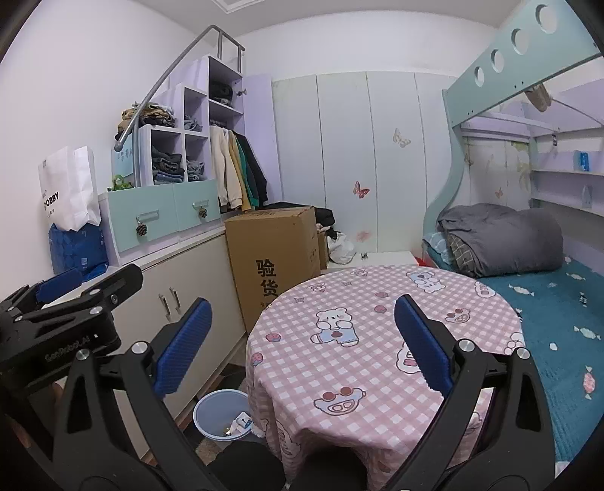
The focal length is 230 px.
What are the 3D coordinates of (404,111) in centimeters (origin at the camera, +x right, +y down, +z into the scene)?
(77.3, -92.2, 148.6)

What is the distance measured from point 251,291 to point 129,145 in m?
1.03

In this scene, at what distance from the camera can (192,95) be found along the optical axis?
1142 mm

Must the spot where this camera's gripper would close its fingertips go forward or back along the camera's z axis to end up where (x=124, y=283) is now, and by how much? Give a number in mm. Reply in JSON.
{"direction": "back", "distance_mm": 20}

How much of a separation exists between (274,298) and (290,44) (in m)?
2.02

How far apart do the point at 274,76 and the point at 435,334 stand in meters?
2.09

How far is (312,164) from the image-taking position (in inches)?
68.78

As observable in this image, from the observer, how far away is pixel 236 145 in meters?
1.41

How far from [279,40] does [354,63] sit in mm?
722

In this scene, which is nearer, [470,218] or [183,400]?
[183,400]

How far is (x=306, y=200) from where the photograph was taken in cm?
181.7

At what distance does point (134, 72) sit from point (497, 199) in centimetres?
282.2

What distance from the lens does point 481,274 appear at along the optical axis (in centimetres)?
96.3

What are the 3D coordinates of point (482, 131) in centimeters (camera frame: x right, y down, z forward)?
(141.4, -79.7, 130.3)

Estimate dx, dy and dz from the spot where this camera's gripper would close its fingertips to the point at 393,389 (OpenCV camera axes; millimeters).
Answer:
(121, 178, 118)

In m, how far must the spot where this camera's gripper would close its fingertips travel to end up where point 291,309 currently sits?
0.40

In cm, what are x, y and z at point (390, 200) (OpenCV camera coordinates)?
(66.2, -23.8, 167.4)

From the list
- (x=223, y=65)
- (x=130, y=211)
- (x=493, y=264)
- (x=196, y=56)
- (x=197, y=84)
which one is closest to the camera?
(x=130, y=211)

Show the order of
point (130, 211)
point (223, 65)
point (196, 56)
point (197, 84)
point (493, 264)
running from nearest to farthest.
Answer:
point (130, 211) → point (493, 264) → point (197, 84) → point (223, 65) → point (196, 56)

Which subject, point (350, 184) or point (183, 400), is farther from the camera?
point (350, 184)

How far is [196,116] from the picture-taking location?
1.26m

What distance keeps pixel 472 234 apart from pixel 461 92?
92.1 centimetres

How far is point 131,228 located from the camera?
0.75 meters

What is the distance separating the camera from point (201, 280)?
1.04m

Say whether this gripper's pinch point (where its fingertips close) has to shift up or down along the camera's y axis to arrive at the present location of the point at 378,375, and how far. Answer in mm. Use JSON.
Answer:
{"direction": "down", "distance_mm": 173}

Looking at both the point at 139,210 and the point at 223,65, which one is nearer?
the point at 139,210

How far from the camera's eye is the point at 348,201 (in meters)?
1.75
